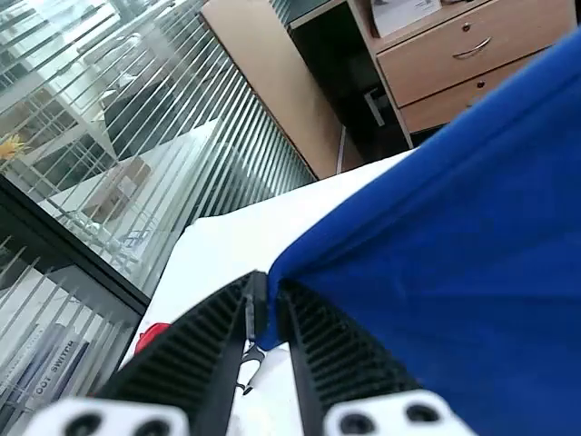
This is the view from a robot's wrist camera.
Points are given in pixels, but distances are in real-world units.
From the spot at x=260, y=44 to the spot at x=317, y=367 it is 6 ft.
From the look of it, the spot at x=260, y=44 is 5 ft from the camera.
In camera coordinates, the spot at x=32, y=242 has a depth of 2 ft.
A straight line from the spot at x=551, y=38 to the spot at x=289, y=28 would be 3 ft long.
The z-distance from the camera to the spot at x=551, y=38 is 4 ft.
